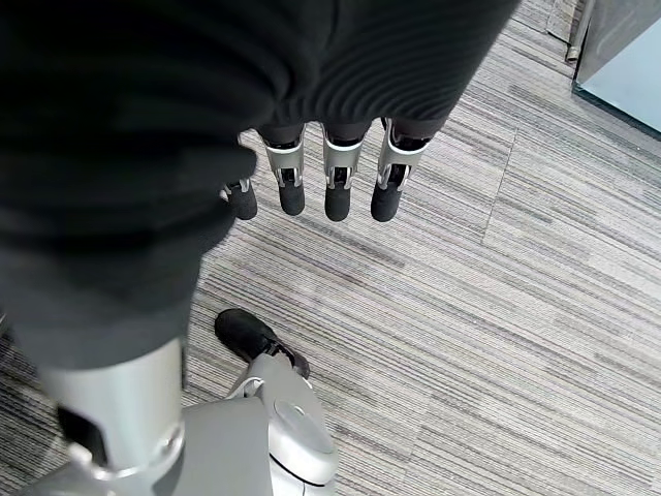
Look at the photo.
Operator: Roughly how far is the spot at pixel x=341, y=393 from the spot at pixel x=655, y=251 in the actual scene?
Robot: 71.7cm.
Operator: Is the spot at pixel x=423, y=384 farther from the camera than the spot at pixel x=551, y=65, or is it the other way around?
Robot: The spot at pixel x=551, y=65.
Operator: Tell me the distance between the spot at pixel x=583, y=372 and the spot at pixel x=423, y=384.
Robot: 30.3cm.
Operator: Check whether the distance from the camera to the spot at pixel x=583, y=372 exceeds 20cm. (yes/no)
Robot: Yes.
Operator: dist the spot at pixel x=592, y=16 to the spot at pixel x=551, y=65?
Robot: 22.2cm.
